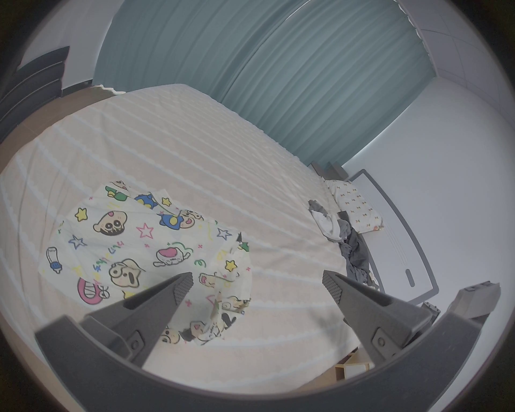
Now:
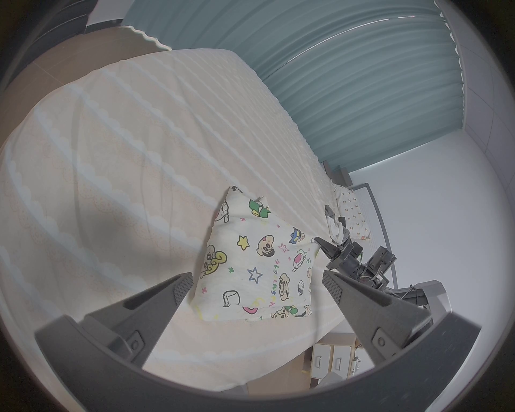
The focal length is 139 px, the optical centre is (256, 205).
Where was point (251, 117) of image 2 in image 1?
[181, 127]
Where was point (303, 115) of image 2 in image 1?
[271, 122]
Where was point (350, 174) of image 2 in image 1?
[343, 166]
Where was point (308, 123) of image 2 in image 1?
[279, 128]
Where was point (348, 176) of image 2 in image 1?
[342, 169]
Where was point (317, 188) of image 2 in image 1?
[292, 183]
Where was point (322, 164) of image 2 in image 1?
[310, 166]
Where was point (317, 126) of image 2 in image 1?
[289, 127]
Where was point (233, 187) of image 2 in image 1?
[116, 181]
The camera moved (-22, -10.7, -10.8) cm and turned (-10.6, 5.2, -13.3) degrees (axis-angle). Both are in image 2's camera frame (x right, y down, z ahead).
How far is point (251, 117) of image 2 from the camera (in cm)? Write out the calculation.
Match in image 1: (181, 127)
Lens distortion: too large to triangulate
Estimated depth ~ 46.4 cm
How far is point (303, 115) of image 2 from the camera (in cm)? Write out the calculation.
Match in image 1: (271, 122)
Lens distortion: too large to triangulate
Estimated depth ~ 124.9 cm
